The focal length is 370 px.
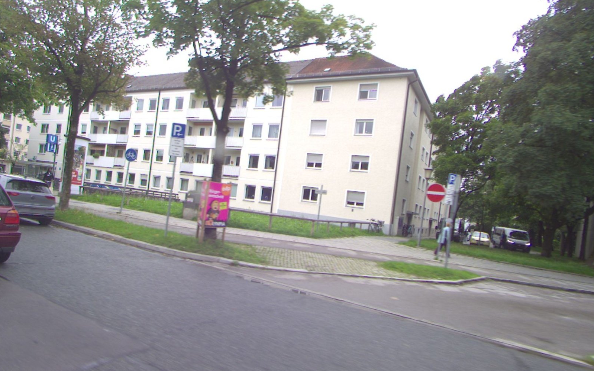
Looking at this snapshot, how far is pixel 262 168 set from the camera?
116 ft

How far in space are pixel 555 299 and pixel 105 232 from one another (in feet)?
43.9

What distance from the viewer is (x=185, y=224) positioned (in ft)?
49.9

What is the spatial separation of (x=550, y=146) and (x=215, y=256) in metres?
14.4

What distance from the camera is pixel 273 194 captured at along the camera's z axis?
34513mm

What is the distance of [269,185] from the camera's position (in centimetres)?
3483

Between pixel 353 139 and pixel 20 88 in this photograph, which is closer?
pixel 20 88

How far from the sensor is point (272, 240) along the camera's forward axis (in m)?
13.9

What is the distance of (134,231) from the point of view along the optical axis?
11.5 metres

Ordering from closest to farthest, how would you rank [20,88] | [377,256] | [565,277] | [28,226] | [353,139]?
1. [28,226]
2. [377,256]
3. [565,277]
4. [20,88]
5. [353,139]

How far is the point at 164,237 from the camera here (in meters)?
10.4

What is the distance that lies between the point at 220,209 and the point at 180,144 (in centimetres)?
227

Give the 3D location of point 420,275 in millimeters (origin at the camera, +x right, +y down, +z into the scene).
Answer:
(3685, 2609, 11052)

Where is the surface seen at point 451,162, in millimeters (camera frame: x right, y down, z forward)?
(10744, -1523, 26429)

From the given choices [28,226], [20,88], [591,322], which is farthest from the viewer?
[20,88]

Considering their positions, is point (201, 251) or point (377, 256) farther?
point (377, 256)

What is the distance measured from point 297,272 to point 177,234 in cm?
445

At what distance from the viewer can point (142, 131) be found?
144 ft

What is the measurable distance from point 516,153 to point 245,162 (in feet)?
82.7

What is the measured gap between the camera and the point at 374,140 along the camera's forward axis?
101 feet

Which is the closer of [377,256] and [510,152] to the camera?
[377,256]

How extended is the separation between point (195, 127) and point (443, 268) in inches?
1387

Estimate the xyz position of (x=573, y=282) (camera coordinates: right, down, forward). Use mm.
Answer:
(10417, 3544, 14253)
